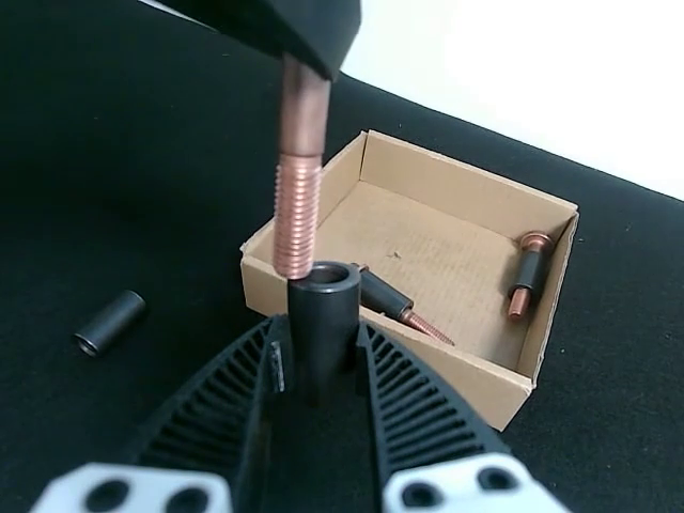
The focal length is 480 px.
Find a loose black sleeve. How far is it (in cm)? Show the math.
Position in the image: (108, 322)
Opposite edges: (100, 312), (121, 333)
Size in pixels = √((121 − 100)² + (333 − 312)²) = 30 px
Physical size ≈ 1.6 cm
Distance = focal length × physical size / size in pixels = 480 × 1.6 / 30 = 25.6 cm
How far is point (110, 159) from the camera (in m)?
0.36
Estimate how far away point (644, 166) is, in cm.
41.8
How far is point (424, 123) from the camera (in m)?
0.47
